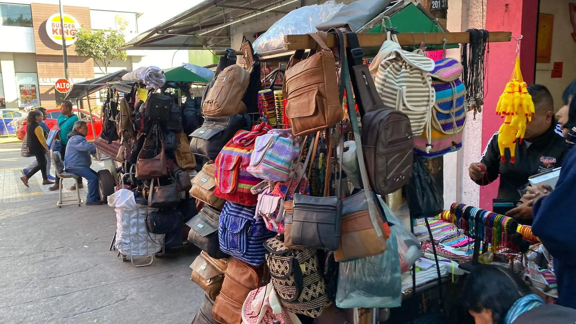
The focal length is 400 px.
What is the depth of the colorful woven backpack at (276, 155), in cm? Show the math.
Opposite edges: (251, 155), (298, 155)
Actual size ~ 27.2 cm
Size in pixels = 298 - 251 = 47 px
Distance from the camera = focal length * actual size / size in pixels = 400 * 27.2 / 47 = 231.5 cm
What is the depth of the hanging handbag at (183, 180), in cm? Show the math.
Opposite edges: (176, 166), (187, 191)
Actual size ~ 35.2 cm
Size in pixels = sqrt((187 - 176)**2 + (191 - 166)**2) = 27 px
Distance from the camera = focal length * actual size / size in pixels = 400 * 35.2 / 27 = 521.5 cm
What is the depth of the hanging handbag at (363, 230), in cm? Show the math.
Opposite edges: (361, 191), (361, 257)
Actual size ~ 30.7 cm
Size in pixels = 257 - 191 = 66 px
Distance from the camera = focal length * actual size / size in pixels = 400 * 30.7 / 66 = 186.1 cm
